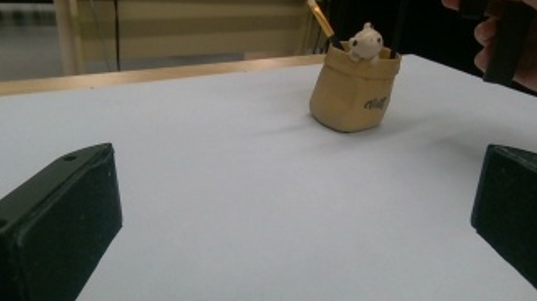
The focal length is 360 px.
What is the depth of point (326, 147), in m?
0.34
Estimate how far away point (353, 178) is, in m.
0.30
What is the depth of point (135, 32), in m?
1.53
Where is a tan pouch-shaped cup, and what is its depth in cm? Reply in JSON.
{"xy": [350, 101], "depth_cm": 35.1}
